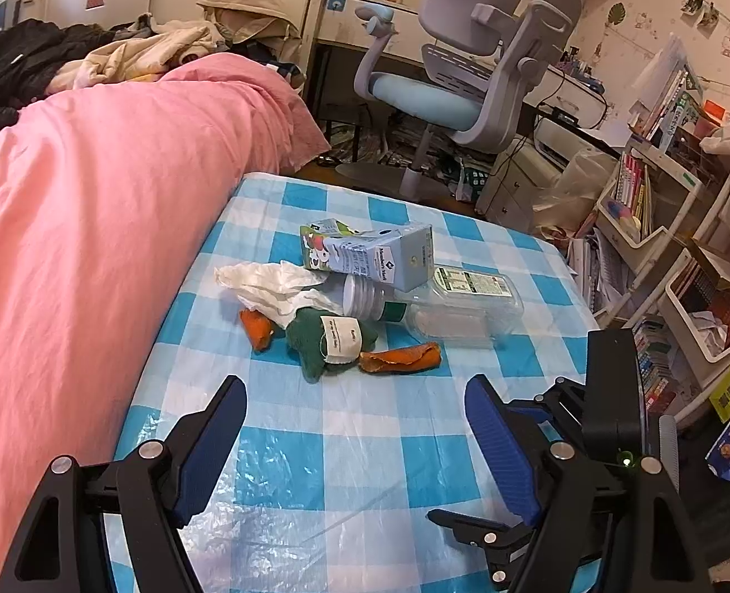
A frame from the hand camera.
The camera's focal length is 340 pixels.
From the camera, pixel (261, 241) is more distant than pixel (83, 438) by 20.1 centimeters.
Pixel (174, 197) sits 29.9 centimeters from the camera.
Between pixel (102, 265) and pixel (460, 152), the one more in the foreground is pixel (102, 265).
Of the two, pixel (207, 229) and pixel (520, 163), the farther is pixel (520, 163).
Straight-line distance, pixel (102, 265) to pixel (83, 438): 13.4 centimeters.
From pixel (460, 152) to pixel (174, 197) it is 151.6 centimeters.
